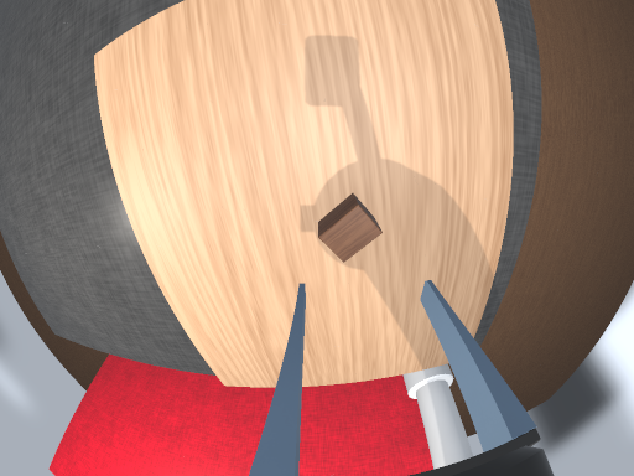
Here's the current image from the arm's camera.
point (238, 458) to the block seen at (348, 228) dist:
57.5 cm
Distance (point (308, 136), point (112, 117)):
22.3 cm
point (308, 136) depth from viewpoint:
20.3 cm
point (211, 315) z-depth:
29.9 cm
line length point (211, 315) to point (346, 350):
19.3 cm
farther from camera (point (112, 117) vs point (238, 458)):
point (238, 458)
